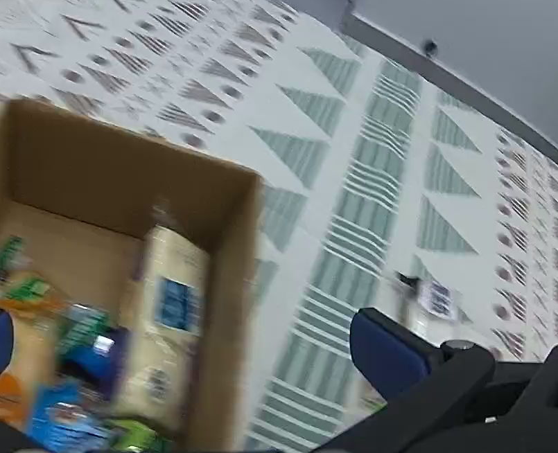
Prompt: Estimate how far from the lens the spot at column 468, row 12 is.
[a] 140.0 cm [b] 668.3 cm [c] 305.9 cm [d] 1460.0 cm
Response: [a] 140.0 cm

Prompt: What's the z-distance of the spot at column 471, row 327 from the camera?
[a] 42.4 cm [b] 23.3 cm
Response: [a] 42.4 cm

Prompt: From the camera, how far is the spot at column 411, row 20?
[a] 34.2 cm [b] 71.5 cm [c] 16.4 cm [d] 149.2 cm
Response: [d] 149.2 cm

